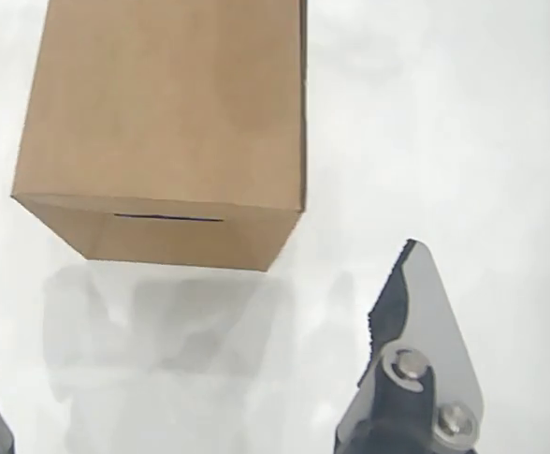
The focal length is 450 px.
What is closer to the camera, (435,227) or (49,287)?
(49,287)

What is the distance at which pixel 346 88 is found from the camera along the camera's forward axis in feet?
0.759

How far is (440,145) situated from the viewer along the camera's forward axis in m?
0.229

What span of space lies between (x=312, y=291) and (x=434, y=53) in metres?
0.139

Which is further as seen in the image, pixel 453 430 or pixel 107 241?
pixel 107 241

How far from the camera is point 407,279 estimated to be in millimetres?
114

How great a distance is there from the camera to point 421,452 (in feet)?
0.248

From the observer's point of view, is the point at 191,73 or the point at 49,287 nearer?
the point at 191,73

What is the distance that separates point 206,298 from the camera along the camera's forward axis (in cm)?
19.2

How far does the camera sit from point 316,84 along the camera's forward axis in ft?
0.754

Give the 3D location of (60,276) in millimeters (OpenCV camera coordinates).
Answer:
(-94, 22, 184)

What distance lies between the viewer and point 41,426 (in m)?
0.165

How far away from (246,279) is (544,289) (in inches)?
4.97

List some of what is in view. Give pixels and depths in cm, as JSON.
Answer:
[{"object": "carton", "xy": [168, 95], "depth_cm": 12.8}]

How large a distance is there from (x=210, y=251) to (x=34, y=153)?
76mm

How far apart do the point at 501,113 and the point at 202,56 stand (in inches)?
6.55

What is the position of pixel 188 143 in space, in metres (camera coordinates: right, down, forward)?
(-0.024, -0.023, 0.124)

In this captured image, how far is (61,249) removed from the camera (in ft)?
0.616
